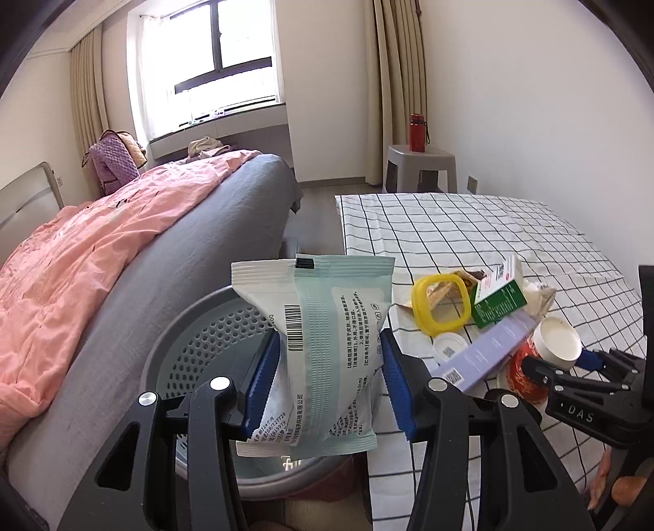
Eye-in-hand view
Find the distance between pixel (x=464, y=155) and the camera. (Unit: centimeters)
around 121.2cm

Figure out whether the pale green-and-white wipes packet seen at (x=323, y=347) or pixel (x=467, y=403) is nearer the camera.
pixel (x=467, y=403)

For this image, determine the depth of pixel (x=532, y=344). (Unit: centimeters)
around 15.7cm

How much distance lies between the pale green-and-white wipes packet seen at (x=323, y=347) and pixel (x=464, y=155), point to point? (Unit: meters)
around 1.571m

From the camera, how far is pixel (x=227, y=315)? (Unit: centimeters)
around 33.5cm

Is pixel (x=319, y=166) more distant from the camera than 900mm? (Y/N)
Y

